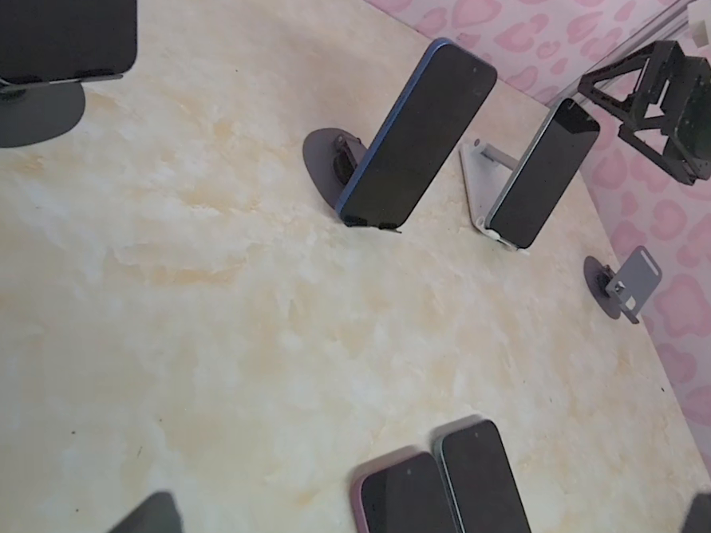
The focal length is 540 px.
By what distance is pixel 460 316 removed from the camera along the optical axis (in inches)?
18.63

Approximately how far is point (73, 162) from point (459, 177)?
0.371 metres

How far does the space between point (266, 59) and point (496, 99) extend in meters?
0.398

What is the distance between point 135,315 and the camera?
304 millimetres

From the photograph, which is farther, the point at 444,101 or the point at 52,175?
the point at 444,101

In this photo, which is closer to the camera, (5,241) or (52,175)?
(5,241)

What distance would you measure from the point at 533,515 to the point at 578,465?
0.310 ft

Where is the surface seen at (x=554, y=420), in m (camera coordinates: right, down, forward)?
(0.189, 0.135, 0.495)

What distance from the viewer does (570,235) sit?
69.3 cm

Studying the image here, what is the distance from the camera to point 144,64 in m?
0.373

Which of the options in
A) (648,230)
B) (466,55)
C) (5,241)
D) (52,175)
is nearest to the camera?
(5,241)

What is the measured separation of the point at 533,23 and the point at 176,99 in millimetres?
564

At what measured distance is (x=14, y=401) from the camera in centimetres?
25.9

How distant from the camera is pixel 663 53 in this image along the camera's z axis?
37.7cm

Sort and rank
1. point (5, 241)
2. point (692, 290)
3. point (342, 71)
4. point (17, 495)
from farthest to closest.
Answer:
point (692, 290)
point (342, 71)
point (5, 241)
point (17, 495)

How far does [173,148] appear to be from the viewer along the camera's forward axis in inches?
14.20

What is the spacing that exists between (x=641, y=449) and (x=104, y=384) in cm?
54.3

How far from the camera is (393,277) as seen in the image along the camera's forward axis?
0.439 m

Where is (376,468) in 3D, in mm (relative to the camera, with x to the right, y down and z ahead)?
(16, 119, 354)

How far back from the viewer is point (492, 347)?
1.584ft

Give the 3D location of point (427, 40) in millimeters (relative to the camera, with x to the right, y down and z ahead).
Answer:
(95, -275, 667)

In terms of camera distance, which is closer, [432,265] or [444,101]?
[444,101]

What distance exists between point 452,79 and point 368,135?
0.498 ft
